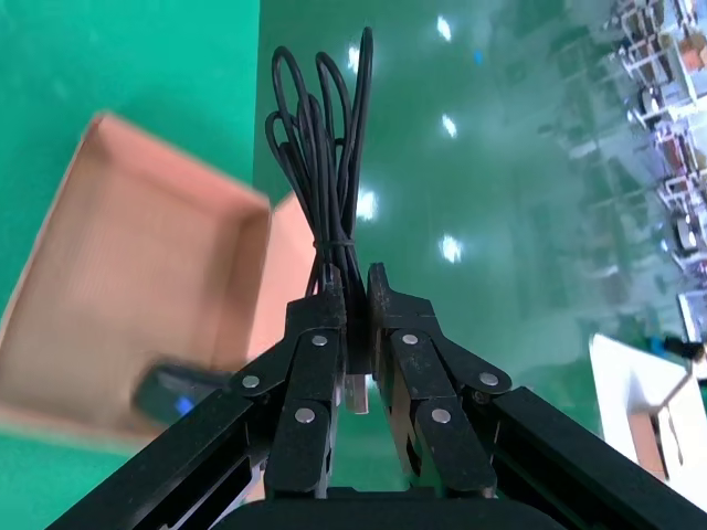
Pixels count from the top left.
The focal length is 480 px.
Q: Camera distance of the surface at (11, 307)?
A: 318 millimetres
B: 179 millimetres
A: A
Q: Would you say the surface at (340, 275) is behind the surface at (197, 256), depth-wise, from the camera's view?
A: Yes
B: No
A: B
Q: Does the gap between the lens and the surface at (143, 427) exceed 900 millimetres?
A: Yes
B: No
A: B
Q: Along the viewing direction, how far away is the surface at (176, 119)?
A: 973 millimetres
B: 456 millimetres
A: B
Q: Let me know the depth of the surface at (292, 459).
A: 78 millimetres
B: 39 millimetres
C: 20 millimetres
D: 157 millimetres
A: A
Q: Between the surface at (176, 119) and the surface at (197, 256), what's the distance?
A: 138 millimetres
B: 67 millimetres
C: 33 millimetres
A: A
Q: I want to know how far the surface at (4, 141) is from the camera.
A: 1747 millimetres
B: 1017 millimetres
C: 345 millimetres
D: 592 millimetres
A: C
